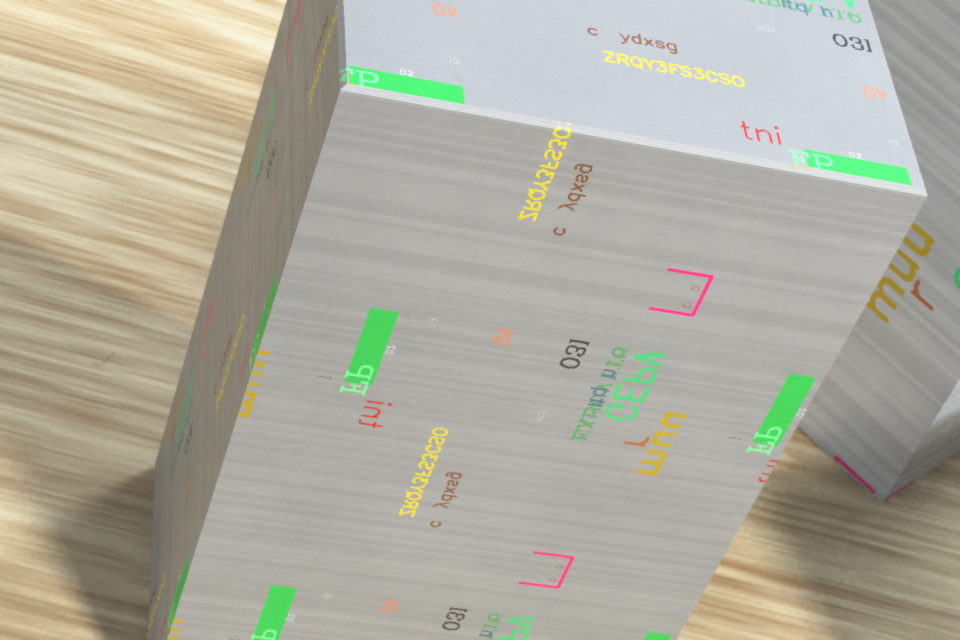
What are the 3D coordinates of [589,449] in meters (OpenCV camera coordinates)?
(0.018, 0.021, 0.376)

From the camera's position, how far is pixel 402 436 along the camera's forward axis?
1.217 feet

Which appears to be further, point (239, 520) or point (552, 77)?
point (239, 520)

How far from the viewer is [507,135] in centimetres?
32.7

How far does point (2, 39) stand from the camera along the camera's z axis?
1.785ft

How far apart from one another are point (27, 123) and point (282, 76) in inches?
6.61

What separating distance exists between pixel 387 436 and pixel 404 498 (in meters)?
0.02

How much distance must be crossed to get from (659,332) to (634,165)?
36mm

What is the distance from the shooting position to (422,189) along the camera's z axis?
1.092ft

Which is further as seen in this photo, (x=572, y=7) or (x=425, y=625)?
(x=425, y=625)

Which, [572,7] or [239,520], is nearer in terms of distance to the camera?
[572,7]

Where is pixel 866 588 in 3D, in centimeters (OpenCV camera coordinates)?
(8.5, 5.9, 49.7)

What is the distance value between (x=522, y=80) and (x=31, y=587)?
0.534 ft

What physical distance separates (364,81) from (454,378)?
0.06 metres

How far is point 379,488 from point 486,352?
0.04m

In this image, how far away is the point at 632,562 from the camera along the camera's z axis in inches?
15.69

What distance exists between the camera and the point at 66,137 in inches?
20.71

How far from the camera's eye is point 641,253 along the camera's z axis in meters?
0.34

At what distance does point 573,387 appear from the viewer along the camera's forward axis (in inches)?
14.38

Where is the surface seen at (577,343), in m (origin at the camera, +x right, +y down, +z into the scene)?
(0.015, 0.004, 0.358)

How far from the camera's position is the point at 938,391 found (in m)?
0.49
